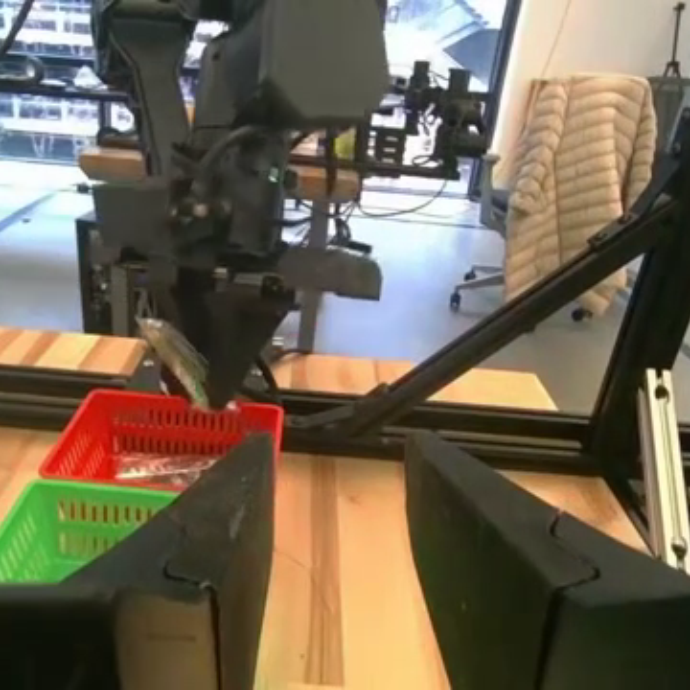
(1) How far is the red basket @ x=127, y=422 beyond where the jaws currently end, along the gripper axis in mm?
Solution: 351 millimeters
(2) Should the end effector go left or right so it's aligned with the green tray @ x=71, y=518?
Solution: left
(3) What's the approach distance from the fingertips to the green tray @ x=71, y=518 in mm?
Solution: 235 millimeters
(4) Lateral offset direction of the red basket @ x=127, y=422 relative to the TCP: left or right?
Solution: left
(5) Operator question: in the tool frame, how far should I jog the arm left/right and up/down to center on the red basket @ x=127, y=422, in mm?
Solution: left 143 millimeters / down 168 millimeters
